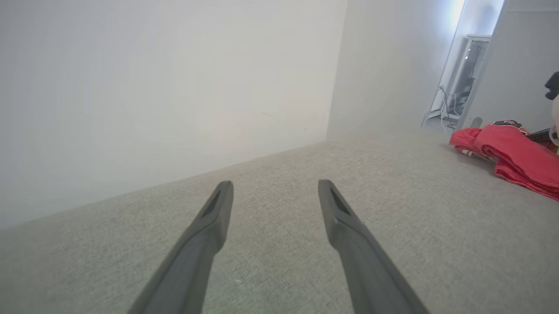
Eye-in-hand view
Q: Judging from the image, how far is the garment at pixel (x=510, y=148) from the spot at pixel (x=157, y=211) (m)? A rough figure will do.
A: 0.48
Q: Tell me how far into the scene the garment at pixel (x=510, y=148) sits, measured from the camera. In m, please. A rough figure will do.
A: 0.30
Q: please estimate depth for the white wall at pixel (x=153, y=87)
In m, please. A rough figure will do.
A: 0.38
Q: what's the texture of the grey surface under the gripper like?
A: It has a fine, speckled texture.
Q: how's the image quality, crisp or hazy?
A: It's a bit hazy and low in contrast.
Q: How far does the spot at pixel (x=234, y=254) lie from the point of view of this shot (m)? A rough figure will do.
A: 0.17
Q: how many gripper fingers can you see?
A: two
